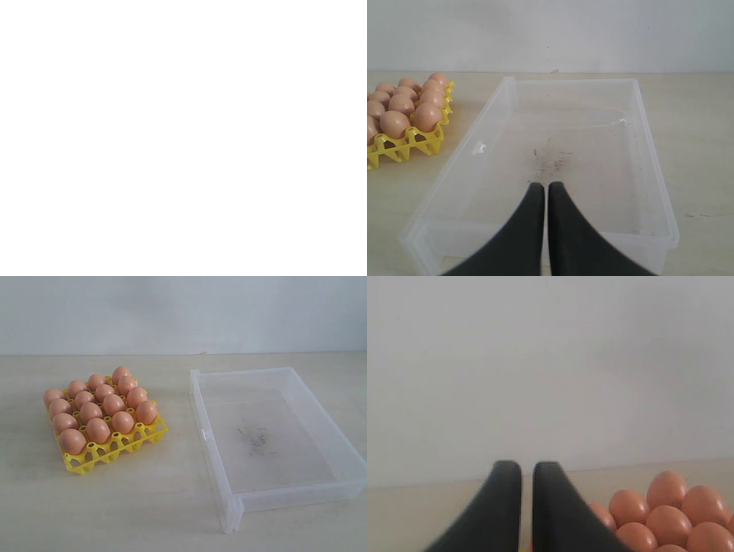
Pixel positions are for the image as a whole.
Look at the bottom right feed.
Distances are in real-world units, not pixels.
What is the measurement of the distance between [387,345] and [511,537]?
23.58 inches

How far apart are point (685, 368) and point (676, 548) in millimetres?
330

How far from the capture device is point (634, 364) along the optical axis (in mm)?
677

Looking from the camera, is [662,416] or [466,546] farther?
[662,416]

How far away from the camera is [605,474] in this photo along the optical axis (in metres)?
0.708

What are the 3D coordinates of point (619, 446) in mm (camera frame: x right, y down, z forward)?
(96, 45, 718)

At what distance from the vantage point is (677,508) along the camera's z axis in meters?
0.501

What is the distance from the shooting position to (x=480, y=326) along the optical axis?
643 mm

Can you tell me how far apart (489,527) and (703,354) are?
64.3 centimetres

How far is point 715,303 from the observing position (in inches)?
25.88

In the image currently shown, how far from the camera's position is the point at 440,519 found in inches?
24.07

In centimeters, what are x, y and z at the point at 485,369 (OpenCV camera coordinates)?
(-8.6, -5.9, 66.3)

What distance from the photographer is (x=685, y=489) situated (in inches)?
20.43

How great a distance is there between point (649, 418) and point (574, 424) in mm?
103

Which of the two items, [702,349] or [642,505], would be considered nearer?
[642,505]

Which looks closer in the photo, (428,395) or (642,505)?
(642,505)

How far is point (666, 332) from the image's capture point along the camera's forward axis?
66.6cm
